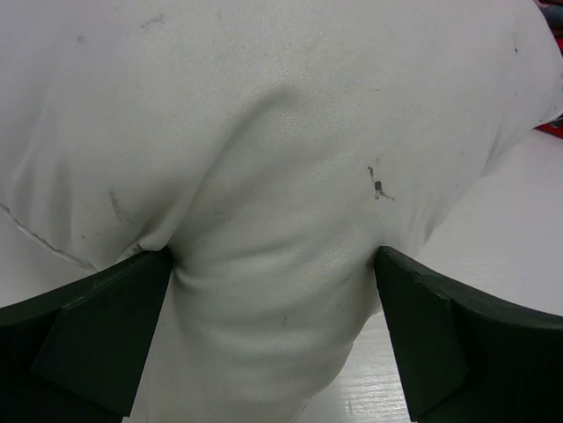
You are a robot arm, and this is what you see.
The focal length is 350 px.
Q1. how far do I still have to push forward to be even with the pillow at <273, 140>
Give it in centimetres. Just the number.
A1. 0.7

